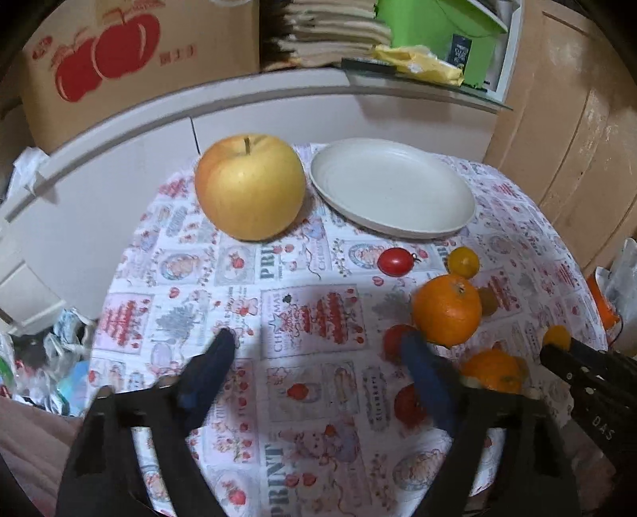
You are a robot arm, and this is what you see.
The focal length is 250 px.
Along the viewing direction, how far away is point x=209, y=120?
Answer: I'd say 28.0 centimetres.
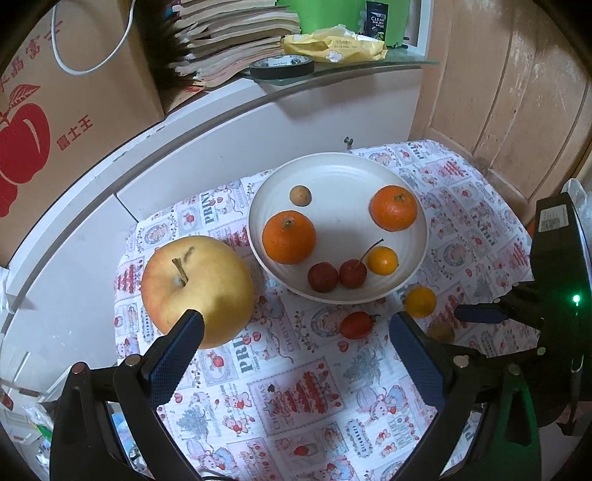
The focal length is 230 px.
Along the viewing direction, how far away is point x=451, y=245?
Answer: I'd say 22.2 centimetres.
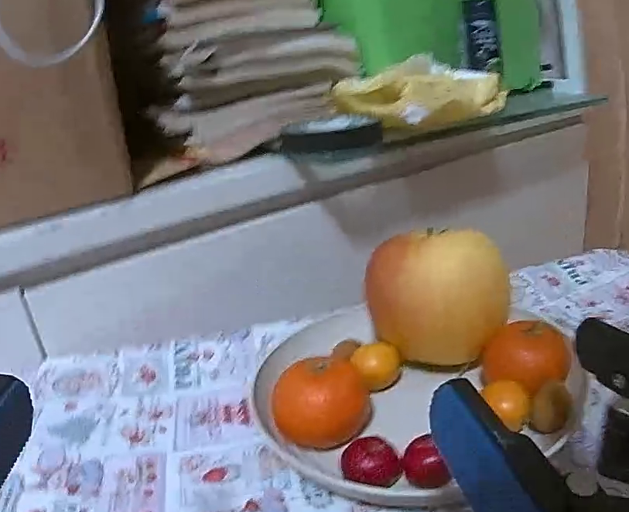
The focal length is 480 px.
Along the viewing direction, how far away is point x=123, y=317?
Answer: I'd say 35.7 centimetres.
